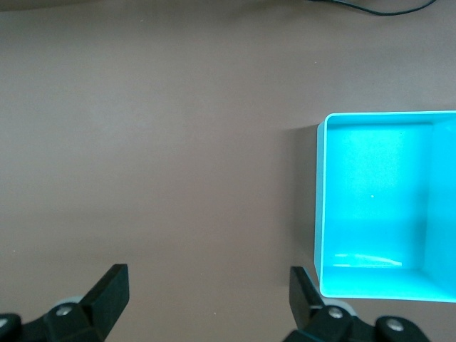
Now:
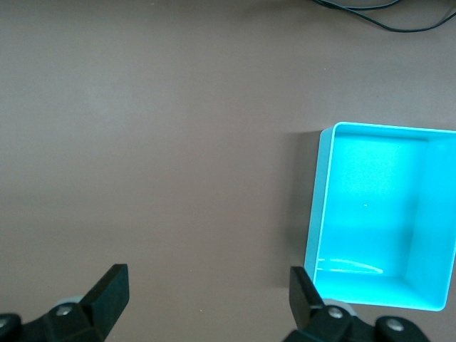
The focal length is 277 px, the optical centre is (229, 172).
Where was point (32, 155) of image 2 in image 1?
[45, 175]
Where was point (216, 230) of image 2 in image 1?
[222, 233]
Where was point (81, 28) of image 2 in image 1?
[79, 51]
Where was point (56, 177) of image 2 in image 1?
[68, 193]
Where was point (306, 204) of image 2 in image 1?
[310, 201]
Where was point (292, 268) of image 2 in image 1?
on the gripper
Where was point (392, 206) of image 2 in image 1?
[402, 196]
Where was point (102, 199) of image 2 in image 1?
[111, 211]
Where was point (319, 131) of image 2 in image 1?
[316, 125]
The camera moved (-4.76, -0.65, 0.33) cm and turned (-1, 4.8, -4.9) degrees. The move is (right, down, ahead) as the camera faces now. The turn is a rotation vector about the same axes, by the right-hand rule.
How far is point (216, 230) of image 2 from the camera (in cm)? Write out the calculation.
Match in image 1: (222, 233)
Lens distortion: small
Corrected for the turn = (222, 233) rotated by (1, -4.8, 4.9) degrees = (194, 227)
Parallax in x = 194 - 216 = -22 px
Pixels from centre = 194 - 229 = -35 px
Depth = (focal length * move right - pixels from centre * move ahead) / parallax = (277 * (-4.76) - (-35) * 0.33) / (-22) = (-1318.52 - (-11.55)) / (-22) = -1306.97 / (-22) = 59.4 cm
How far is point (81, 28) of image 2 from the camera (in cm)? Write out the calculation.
Match in image 1: (79, 51)
Lens distortion: small
Corrected for the turn = (79, 51) rotated by (1, -4.8, 4.9) degrees = (58, 25)
Parallax in x = 58 - 81 = -23 px
Pixels from centre = 58 - 229 = -171 px
Depth = (focal length * move right - pixels from centre * move ahead) / parallax = (277 * (-4.76) - (-171) * 0.33) / (-23) = (-1318.52 - (-56.43)) / (-23) = -1262.09 / (-23) = 54.9 cm
